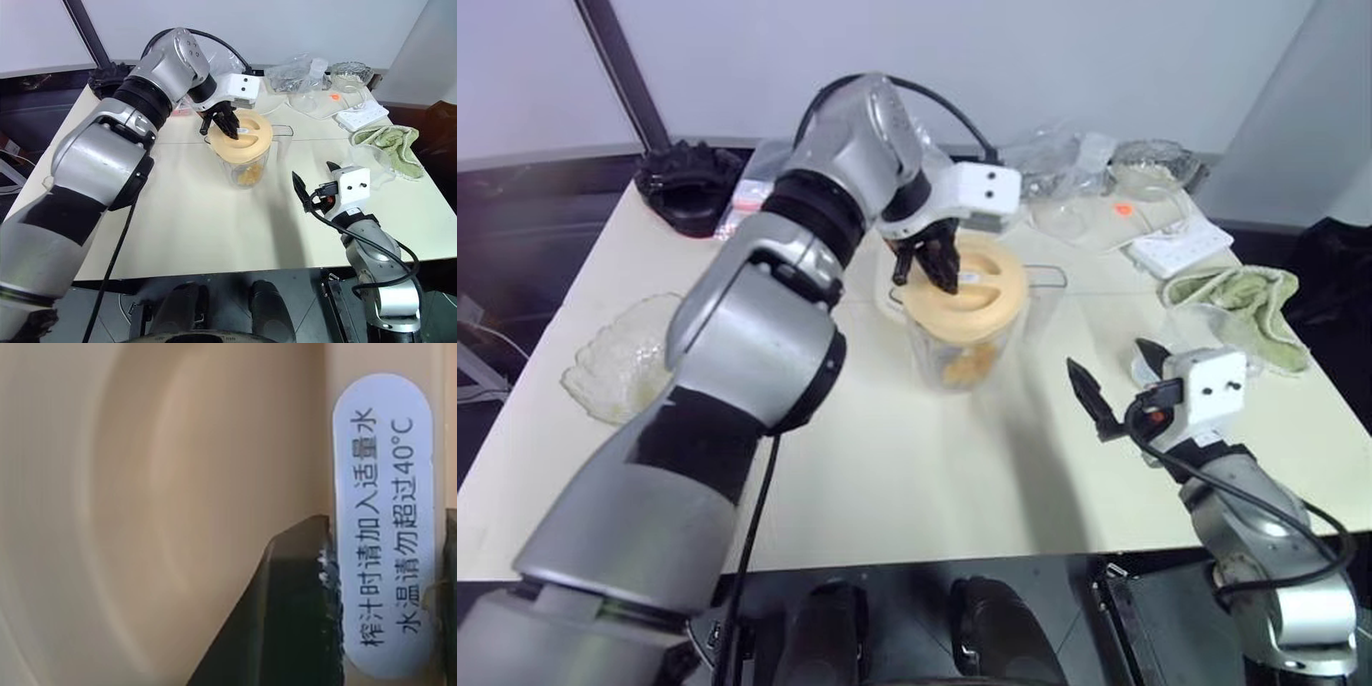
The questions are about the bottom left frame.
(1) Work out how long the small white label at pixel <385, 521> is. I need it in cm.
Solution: 4.0
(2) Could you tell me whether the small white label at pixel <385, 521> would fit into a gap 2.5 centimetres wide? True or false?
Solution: true
